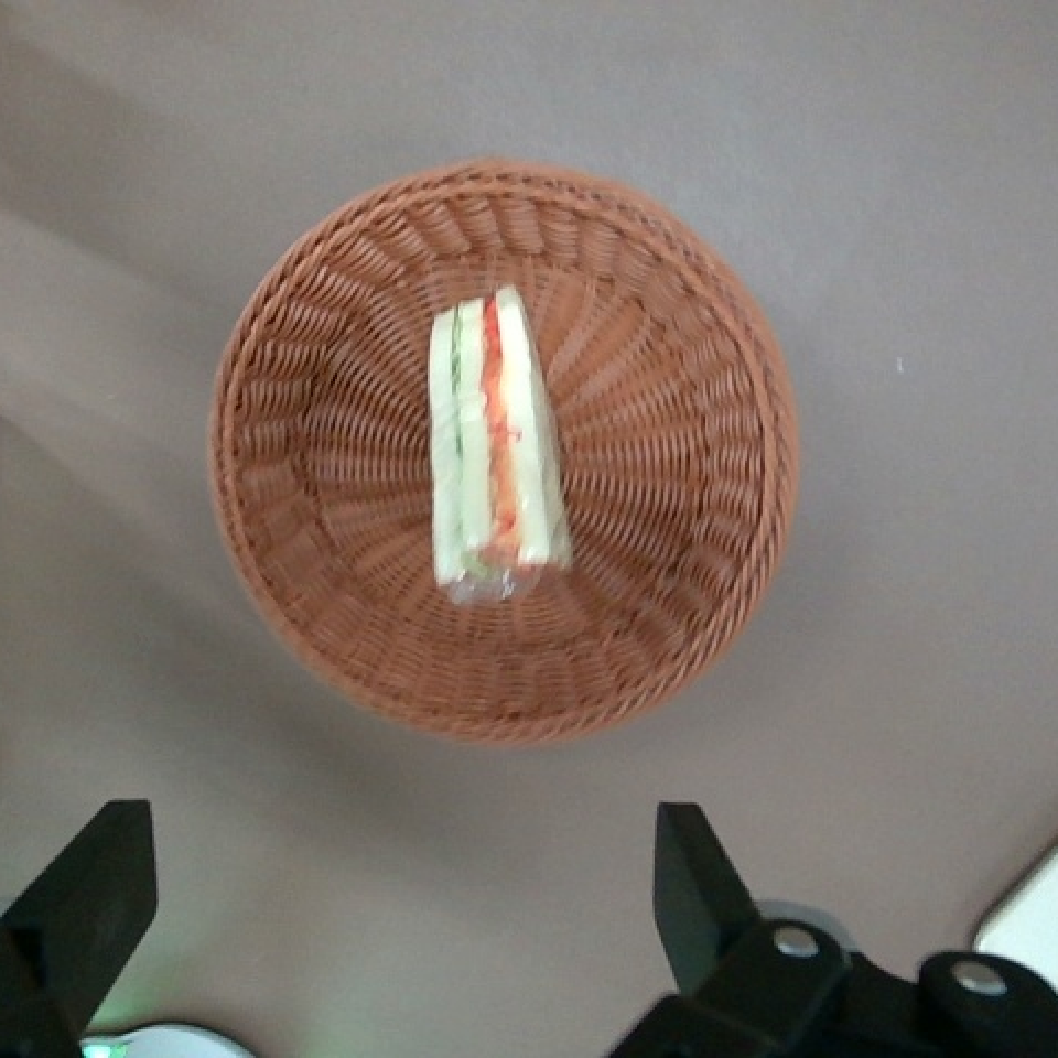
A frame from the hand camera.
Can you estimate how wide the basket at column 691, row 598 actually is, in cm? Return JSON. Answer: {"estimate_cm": 29.0}
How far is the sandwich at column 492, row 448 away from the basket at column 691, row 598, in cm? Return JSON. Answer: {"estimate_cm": 14.5}
